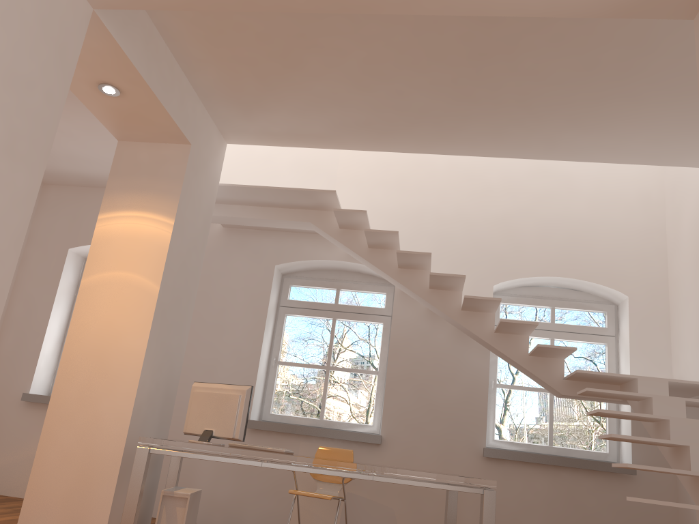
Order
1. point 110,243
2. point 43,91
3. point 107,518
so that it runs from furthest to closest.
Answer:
point 110,243 > point 107,518 > point 43,91

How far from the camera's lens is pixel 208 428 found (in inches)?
165

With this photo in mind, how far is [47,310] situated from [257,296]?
7.72ft

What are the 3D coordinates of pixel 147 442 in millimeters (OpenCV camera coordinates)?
(-1247, 1112, 3729)

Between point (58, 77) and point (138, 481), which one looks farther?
point (138, 481)

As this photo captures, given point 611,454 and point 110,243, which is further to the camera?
point 611,454

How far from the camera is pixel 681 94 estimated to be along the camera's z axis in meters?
4.13

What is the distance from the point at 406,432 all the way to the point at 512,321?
165cm

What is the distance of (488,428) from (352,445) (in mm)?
1379

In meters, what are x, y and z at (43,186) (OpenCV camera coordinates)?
(-3.61, -0.89, 7.14)

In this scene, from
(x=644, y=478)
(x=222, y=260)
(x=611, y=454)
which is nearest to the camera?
(x=644, y=478)

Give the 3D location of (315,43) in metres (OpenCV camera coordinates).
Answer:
(-0.23, -1.47, 4.08)

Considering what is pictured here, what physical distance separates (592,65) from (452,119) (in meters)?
1.14

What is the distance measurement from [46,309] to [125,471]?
317 cm

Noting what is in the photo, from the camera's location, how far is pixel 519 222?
633 cm

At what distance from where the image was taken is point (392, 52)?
160 inches

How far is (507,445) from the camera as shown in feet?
19.6

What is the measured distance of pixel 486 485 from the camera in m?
3.77

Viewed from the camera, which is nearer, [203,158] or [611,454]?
[203,158]

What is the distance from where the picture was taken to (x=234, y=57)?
4.34 meters

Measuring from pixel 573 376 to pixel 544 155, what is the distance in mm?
1853

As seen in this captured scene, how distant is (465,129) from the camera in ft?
16.1

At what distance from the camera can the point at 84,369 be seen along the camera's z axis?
14.3ft
